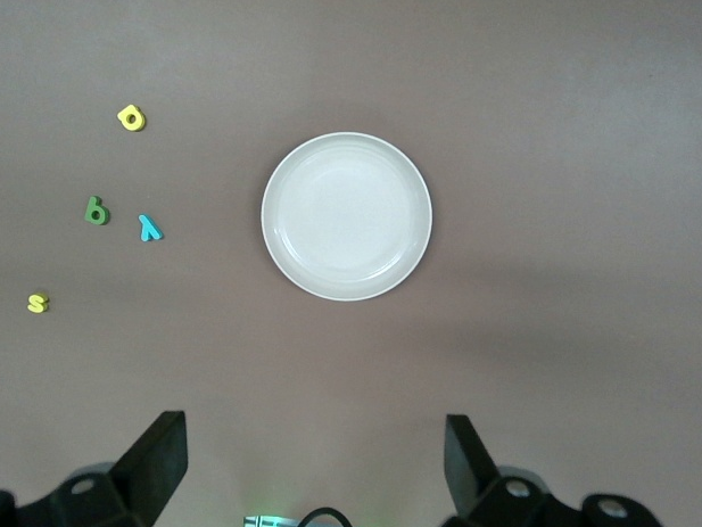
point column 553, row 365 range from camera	58.1 cm
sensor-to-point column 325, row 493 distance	64.4 cm
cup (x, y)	Not visible
